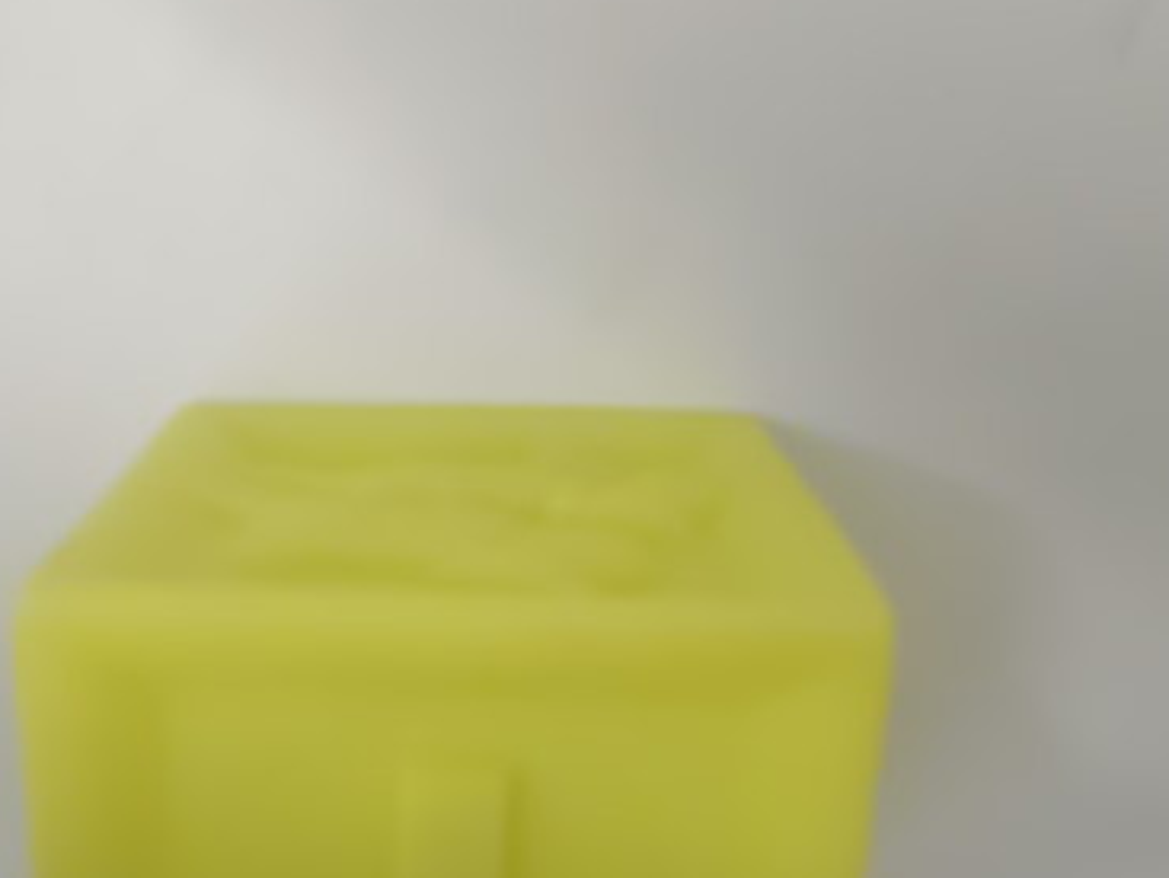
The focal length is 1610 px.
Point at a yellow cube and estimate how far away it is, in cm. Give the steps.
Pixel: (455, 729)
Edge pixels: (33, 842), (863, 842)
Apparent span = 863 − 33 = 830 px
Physical span ≈ 5.4 cm
Distance from the camera = focal length × physical span / apparent span = 1610 × 5.4 / 830 = 10.5 cm
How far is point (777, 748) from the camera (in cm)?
10.3
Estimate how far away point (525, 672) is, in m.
0.102
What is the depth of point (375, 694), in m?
0.103
